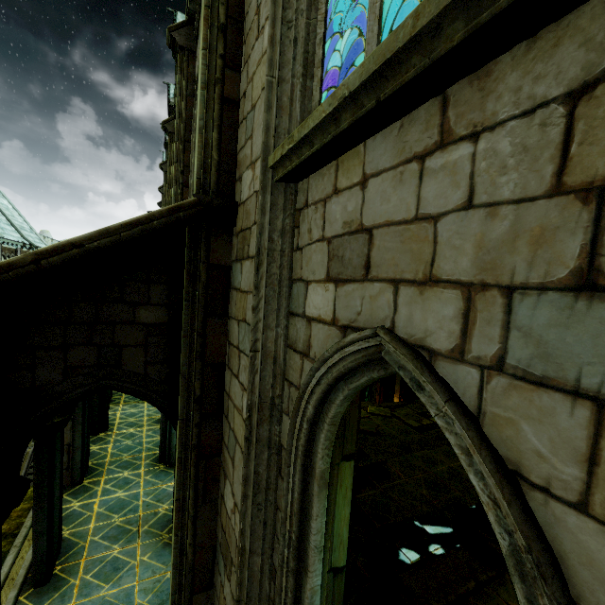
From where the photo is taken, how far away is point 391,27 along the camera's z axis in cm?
427

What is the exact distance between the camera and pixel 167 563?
6355mm

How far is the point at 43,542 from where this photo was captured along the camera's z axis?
5.69 meters

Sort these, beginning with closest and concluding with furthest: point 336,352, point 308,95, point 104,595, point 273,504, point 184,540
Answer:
1. point 336,352
2. point 308,95
3. point 273,504
4. point 184,540
5. point 104,595

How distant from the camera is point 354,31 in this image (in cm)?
354

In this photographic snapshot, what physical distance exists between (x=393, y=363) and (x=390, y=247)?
702 millimetres

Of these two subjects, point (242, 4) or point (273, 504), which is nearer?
point (273, 504)

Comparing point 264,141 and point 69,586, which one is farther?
point 69,586

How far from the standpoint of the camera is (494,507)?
4.15 feet

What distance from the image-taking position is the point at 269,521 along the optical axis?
10.8 feet

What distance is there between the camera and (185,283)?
159 inches

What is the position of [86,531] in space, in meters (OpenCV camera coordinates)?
(-5.00, 5.31, 7.01)

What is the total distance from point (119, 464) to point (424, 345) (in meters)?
11.3

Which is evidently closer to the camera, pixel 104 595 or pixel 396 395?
pixel 104 595

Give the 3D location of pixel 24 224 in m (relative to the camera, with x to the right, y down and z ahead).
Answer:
(-30.11, -8.44, 32.72)

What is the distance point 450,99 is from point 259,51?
2818 millimetres

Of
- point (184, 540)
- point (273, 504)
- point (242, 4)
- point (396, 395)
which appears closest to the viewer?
point (273, 504)

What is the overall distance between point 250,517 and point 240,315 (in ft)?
7.33

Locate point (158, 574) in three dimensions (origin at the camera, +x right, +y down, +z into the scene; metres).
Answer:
(-2.92, 5.50, 6.12)

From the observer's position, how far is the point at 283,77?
3068 mm

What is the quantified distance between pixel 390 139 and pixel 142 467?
11276 mm

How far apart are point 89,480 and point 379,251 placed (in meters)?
10.9

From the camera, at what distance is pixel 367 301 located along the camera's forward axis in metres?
2.03
